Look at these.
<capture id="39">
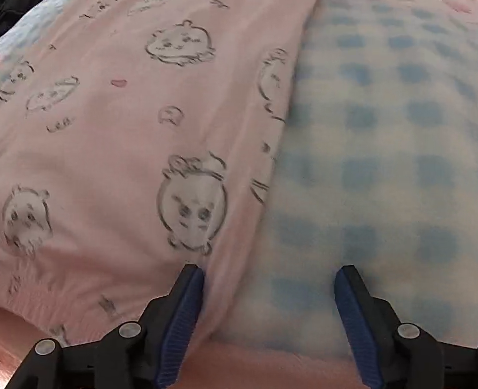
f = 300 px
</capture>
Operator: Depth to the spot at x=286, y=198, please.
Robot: 0.113 m
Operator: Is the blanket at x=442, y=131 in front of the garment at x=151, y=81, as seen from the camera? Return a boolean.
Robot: true
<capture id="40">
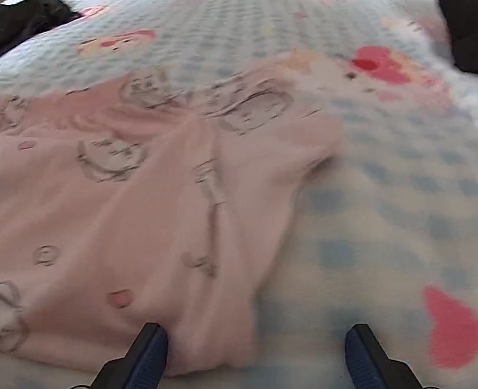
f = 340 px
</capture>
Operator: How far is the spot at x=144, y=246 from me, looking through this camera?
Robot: 0.128 m
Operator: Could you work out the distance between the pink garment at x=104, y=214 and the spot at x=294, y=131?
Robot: 0.101 m
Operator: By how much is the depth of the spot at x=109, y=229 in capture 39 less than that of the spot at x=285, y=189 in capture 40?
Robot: 0.034 m
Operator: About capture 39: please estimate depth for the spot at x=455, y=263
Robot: 0.087 m
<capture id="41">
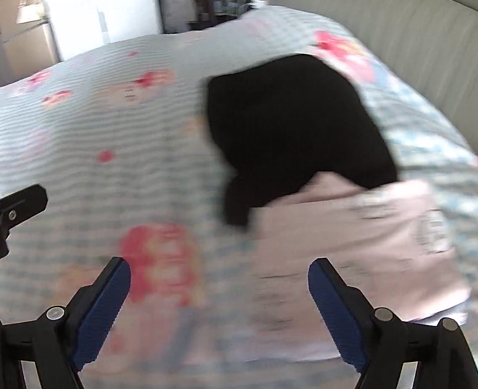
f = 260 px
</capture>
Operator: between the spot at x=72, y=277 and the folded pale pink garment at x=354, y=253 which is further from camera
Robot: the spot at x=72, y=277
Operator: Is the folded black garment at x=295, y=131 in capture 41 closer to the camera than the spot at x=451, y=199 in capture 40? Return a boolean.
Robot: false
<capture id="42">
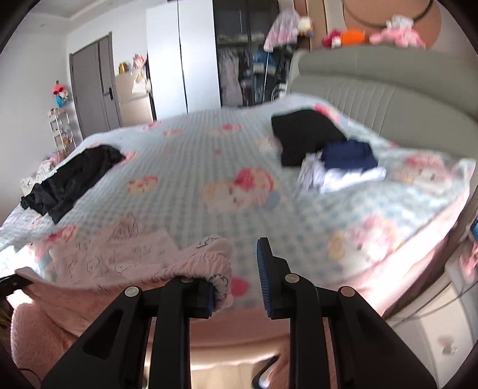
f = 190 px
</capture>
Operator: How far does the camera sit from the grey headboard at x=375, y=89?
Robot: 0.550 m
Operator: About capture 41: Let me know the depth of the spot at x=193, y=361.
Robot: 0.228 m
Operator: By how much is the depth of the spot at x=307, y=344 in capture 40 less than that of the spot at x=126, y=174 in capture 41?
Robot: 0.320 m
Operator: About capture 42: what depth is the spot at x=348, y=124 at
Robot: 0.655 m
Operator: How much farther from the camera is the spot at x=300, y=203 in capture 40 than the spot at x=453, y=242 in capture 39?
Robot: 0.058 m
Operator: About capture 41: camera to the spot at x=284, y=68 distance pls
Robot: 0.318 m
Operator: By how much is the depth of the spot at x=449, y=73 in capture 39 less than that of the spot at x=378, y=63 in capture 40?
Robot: 0.225 m
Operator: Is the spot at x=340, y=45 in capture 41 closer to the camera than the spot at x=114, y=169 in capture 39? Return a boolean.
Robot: false
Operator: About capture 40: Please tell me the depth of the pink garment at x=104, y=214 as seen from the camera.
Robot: 0.134 m
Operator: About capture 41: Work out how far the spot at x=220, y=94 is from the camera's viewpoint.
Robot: 0.344 m
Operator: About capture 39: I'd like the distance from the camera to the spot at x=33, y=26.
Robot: 0.266 m
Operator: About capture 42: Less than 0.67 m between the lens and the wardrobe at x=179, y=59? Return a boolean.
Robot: false
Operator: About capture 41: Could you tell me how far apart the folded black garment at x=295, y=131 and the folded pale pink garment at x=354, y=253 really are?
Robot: 0.157 m
